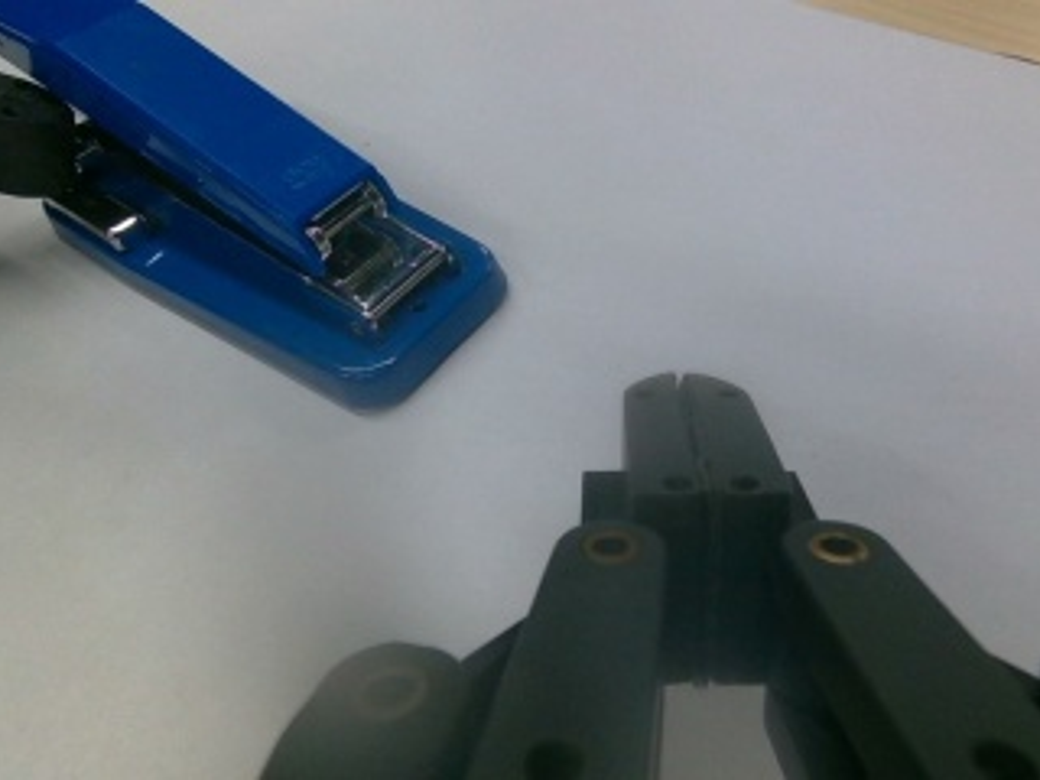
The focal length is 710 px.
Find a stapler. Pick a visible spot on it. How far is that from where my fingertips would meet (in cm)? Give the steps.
Where the fingertips would meet: at (672, 430), depth ≈ 11.2 cm
Stapler: at (209, 193), depth ≈ 15.2 cm
Forward = object depth − fingertip depth = 15.2 − 11.2 = 4.0 cm
Right of the fingertips ≈ -9.7 cm
Down from the fingertips ≈ -4.9 cm
Straight-line distance = √(forward² + right² + down²) = √(4.0² + (-9.7)² + (-4.9)²) = 11.6 cm
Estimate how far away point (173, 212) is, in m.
0.172
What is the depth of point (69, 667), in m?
0.125
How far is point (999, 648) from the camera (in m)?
0.120
